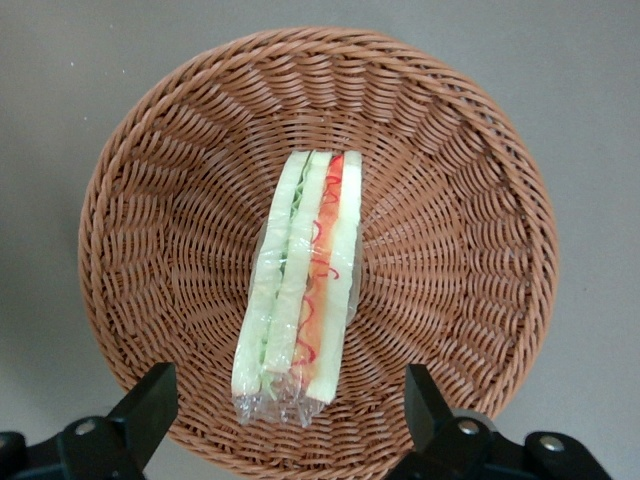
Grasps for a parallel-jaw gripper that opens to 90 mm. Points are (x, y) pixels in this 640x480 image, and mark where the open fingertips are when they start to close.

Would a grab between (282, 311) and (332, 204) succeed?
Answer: No

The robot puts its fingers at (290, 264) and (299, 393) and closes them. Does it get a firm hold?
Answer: No

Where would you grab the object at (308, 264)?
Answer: [[223, 322], [370, 322]]

